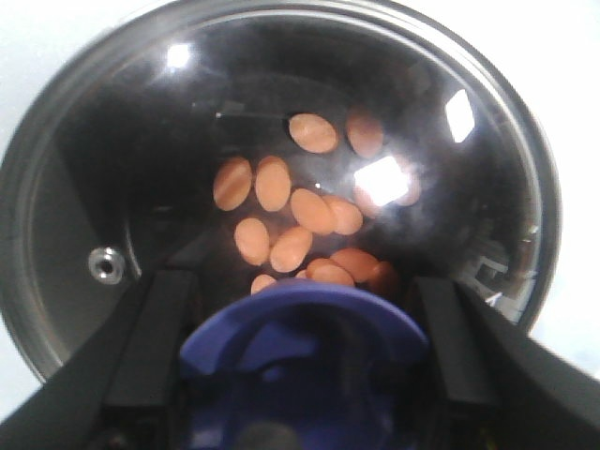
Looking at this photo, would you say the point at [454, 384] is nearer to the camera than the point at [234, 38]? Return a boolean.
true
Along the viewing direction, how far away is the point at [405, 119]?
8.5 in
In this picture, how far from the camera is the point at [327, 413]?
3.8 in
Looking at this photo, what's the depth of the point at [404, 243]?
9.2 in
Please estimate how far the point at [327, 413] lies from the point at [405, 119].
6.0 in
I want to know how far the point at [283, 244] is from the camera.
9.2 in
Let me know whether the point at [307, 229] is farther from the camera than 20 in. Return a boolean.
false
